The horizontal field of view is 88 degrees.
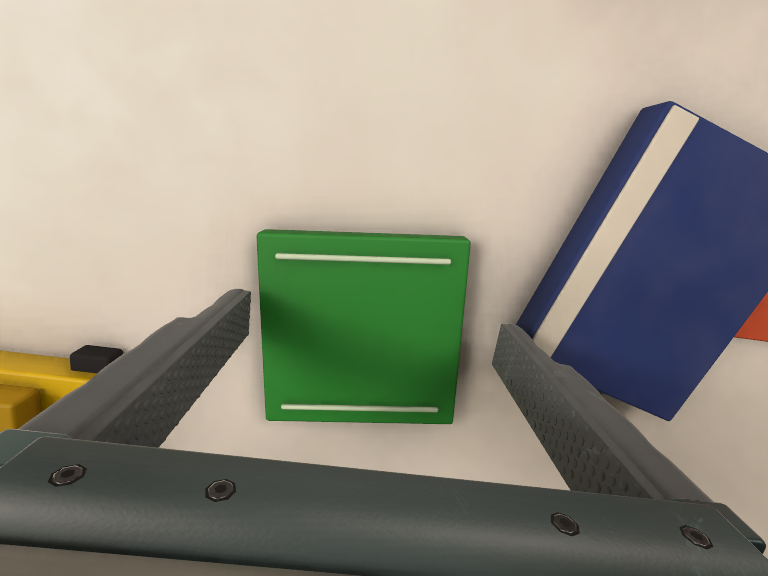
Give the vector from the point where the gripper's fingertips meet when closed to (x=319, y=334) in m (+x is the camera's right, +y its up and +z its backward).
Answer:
(-0.031, -0.004, -0.009)

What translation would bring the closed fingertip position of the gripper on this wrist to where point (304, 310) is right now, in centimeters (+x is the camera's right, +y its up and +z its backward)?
(-3.8, 0.9, -0.5)

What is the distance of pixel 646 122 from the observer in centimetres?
19.0

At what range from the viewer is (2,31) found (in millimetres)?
186

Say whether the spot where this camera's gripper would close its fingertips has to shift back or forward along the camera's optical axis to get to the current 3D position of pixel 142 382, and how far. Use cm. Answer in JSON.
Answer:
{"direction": "back", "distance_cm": 9.7}

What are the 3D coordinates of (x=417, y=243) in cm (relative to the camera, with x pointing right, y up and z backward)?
(1.7, 2.3, -20.3)

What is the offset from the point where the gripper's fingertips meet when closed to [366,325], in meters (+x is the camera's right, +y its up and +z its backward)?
(-0.005, 0.001, -0.008)

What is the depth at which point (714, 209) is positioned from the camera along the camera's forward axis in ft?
0.632

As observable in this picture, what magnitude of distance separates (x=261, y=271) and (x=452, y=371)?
11.8 cm

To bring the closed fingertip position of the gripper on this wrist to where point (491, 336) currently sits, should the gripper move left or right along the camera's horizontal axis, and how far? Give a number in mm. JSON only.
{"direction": "right", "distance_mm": 68}

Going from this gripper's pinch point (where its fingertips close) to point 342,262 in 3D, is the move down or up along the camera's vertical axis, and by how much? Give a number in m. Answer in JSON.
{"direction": "up", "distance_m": 0.034}

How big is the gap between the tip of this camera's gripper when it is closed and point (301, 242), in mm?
58

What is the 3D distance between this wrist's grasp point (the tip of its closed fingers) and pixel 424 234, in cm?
5.8

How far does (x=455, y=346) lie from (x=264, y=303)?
106mm

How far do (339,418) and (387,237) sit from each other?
0.357 ft

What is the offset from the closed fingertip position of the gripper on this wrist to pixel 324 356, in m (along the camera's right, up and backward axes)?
(-0.028, -0.017, -0.012)

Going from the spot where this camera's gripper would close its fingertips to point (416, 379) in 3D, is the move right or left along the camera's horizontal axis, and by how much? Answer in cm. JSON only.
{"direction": "right", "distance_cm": 2.3}

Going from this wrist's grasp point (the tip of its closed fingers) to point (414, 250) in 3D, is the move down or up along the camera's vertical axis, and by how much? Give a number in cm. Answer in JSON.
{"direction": "up", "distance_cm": 4.0}

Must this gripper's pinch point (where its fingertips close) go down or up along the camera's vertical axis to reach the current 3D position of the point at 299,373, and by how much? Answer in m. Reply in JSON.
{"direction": "down", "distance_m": 0.027}

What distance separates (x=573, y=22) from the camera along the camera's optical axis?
19.1cm
